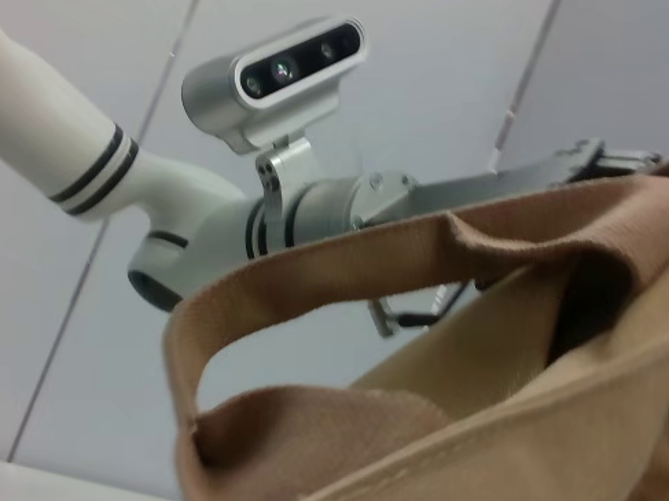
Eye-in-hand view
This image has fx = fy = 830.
point (598, 80) camera depth	0.931 m
depth of point (372, 94)	0.956 m
point (133, 338) observed depth	0.867 m
measured depth of point (462, 143)	1.013 m
point (352, 183) distance from lens	0.373 m
